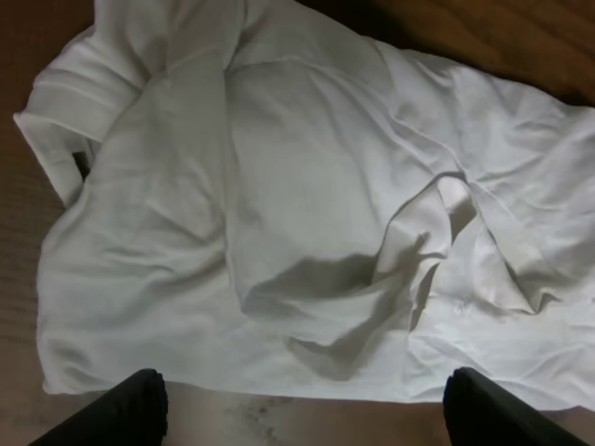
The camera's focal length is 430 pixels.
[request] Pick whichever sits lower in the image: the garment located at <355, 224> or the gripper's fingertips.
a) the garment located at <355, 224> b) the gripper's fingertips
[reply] b) the gripper's fingertips
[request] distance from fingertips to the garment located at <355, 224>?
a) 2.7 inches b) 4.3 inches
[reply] b) 4.3 inches
